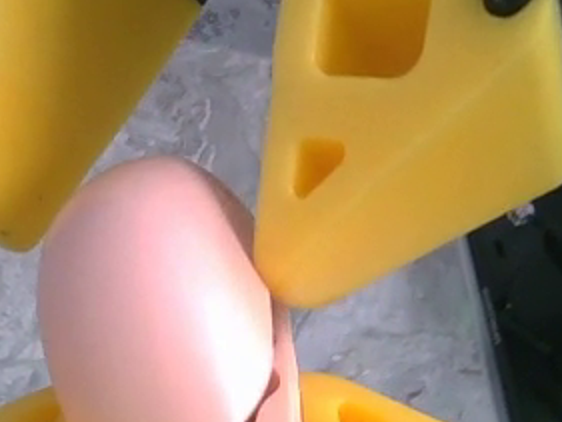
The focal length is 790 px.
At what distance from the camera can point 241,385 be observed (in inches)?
2.68

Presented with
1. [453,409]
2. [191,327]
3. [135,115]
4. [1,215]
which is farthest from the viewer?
[135,115]

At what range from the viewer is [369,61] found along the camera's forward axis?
8.7 cm

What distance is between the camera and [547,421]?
1.505 ft

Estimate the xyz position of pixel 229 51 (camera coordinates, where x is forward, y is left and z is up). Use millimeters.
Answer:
(656, 44, 135)

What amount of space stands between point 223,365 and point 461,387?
423 millimetres

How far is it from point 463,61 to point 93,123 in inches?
2.58

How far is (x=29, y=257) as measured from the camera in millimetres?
446

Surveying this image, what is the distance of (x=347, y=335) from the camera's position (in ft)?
1.54

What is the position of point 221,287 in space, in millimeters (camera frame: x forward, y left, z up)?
(70, 5, -7)

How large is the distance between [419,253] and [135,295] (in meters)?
0.04

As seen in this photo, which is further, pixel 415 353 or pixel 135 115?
pixel 135 115

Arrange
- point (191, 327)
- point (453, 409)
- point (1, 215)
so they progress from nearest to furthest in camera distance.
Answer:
point (191, 327) → point (1, 215) → point (453, 409)

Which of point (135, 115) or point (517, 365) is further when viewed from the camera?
point (135, 115)

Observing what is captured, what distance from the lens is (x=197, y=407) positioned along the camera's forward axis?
0.216ft

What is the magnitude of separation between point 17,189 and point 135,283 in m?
0.04

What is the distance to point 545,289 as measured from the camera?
47.7 cm

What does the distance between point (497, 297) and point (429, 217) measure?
1.488ft

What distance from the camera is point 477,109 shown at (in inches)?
2.83

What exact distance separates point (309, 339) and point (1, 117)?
1.226 feet

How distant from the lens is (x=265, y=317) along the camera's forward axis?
7.4 cm

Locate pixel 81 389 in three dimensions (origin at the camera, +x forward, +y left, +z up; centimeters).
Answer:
(6.7, 1.7, -1.5)

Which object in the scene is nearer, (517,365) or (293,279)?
(293,279)
